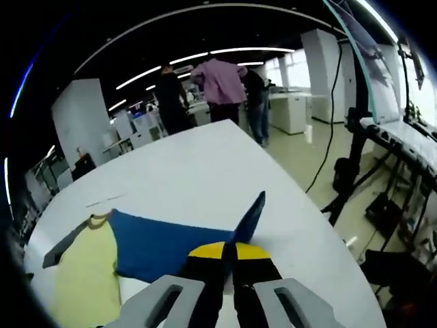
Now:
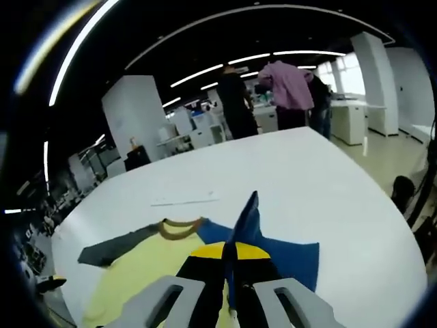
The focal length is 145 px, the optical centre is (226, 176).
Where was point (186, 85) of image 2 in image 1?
[131, 86]
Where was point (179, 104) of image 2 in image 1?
[124, 106]
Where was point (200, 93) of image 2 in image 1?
[146, 93]
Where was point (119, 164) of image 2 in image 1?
[67, 174]
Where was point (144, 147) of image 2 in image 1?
[90, 155]
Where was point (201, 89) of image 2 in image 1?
[146, 89]
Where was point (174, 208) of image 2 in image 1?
[101, 205]
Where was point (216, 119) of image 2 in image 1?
[154, 120]
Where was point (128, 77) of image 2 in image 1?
[76, 82]
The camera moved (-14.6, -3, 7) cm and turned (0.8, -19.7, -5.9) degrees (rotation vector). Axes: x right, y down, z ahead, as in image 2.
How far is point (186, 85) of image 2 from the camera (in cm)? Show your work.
Same point in image 1: (131, 86)
Lens distortion: too large to triangulate
Depth by eye ≈ 500.0 cm
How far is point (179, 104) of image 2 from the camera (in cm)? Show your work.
Same point in image 1: (124, 106)
Lens distortion: too large to triangulate
Depth by eye ≈ 548.9 cm
